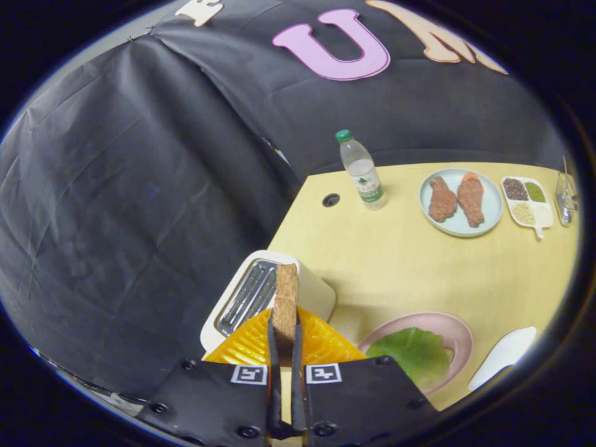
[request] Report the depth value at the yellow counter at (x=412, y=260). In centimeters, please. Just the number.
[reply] 34
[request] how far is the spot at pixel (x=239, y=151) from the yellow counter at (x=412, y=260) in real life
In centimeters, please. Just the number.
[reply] 66
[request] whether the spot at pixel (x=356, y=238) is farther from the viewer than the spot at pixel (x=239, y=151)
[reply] no
